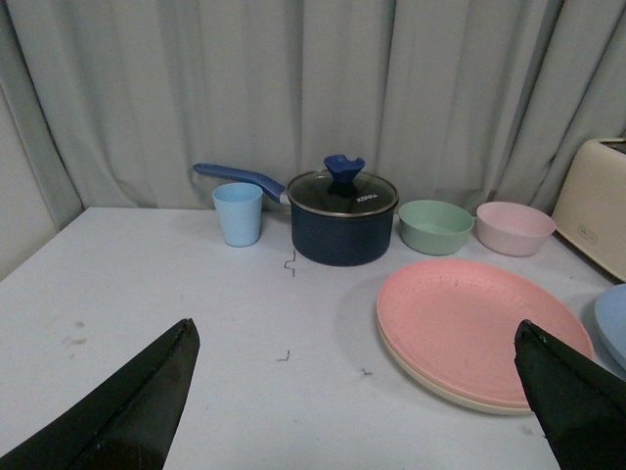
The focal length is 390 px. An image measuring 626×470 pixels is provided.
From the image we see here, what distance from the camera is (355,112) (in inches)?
23.66

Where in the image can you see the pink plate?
[469, 326]

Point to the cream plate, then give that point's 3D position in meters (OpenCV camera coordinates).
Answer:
[460,395], at (0.134, 0.141, 0.354)

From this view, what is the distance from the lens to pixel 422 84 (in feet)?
1.877

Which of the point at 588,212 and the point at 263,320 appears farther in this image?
the point at 588,212

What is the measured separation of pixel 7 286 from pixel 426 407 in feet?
1.833

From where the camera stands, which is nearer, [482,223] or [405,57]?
[405,57]

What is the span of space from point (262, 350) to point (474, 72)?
49.7 cm

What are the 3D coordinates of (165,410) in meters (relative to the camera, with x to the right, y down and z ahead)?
(-0.032, 0.037, 0.084)

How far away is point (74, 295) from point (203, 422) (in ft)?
0.931

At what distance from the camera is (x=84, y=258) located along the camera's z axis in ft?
1.934

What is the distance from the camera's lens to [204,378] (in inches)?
15.69

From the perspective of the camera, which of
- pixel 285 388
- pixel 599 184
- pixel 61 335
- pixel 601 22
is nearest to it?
pixel 285 388

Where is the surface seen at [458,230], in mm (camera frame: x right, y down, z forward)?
(241, -17, 648)

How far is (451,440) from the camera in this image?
34.5cm

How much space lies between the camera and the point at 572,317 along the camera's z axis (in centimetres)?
43.5

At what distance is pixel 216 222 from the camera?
2.283 feet

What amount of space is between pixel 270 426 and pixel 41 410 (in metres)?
0.219

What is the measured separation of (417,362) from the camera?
0.407 metres
